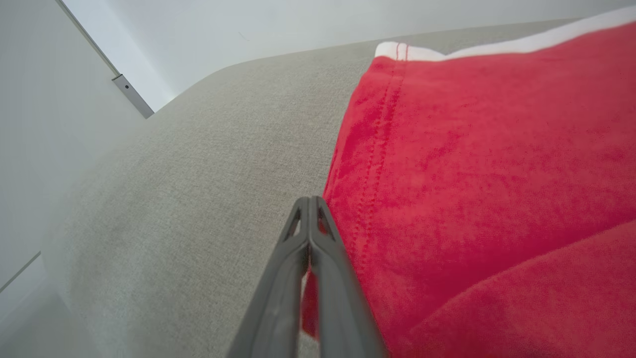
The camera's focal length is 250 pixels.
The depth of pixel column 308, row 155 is 7.6 in.
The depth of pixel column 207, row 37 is 27.7 in.
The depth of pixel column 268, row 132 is 9.5 in.
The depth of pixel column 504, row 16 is 15.1 in.
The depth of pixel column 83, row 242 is 10.0 in.
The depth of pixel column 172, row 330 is 5.8 in.
